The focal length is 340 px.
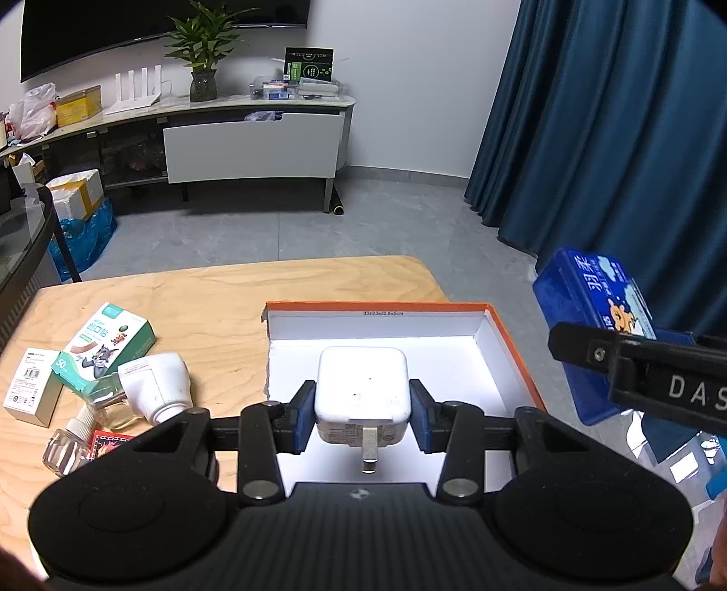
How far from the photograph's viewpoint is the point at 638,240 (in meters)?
0.763

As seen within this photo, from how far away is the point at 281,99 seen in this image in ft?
3.204

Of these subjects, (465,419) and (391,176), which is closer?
(465,419)

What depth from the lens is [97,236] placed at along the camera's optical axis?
0.892 m

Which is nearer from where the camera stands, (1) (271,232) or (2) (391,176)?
(1) (271,232)

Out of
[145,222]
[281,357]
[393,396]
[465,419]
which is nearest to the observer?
[465,419]

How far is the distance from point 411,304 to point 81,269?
3.712 ft

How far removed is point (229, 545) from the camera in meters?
0.042

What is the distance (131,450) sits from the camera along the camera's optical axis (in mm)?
64

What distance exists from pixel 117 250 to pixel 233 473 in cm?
111.8

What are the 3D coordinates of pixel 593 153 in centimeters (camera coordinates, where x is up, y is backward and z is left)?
(54.1, -87.5, -79.7)

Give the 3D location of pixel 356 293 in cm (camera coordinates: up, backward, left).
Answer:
(2.1, -39.8, 0.7)

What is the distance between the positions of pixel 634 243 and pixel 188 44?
161.0 cm

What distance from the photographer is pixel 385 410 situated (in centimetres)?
12.4

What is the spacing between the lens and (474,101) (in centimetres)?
134.6

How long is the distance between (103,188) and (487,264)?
4.951ft

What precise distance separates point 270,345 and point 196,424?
239 millimetres

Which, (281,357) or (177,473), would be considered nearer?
(177,473)

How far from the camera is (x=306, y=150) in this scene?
40.62 inches

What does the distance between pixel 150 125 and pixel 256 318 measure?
107.2cm

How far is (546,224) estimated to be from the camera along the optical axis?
1.202 m

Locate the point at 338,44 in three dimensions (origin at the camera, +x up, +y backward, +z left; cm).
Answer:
(110.7, -108.6, 9.8)

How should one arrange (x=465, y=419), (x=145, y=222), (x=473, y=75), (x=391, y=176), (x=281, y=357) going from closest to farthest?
(x=465, y=419)
(x=281, y=357)
(x=145, y=222)
(x=473, y=75)
(x=391, y=176)
